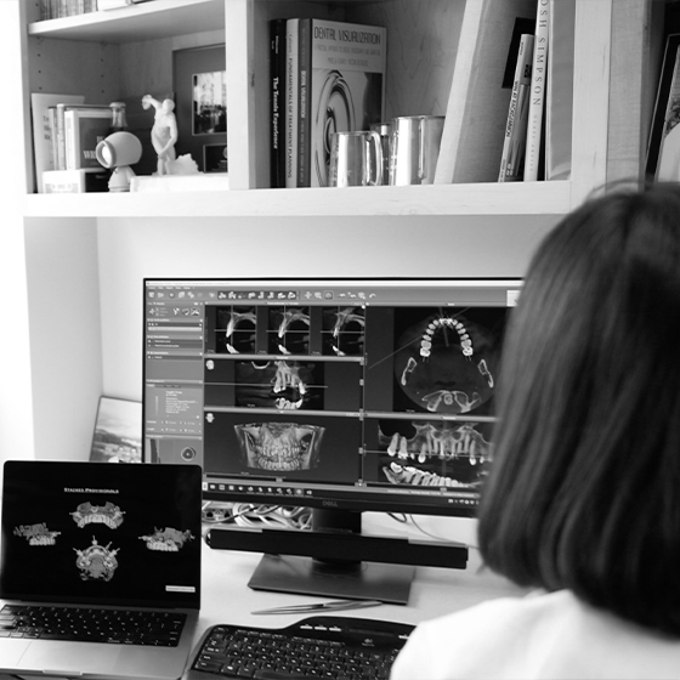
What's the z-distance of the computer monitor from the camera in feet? 7.7 ft
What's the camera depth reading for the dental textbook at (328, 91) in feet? 7.6 ft
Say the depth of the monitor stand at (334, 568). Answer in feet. 7.8 ft
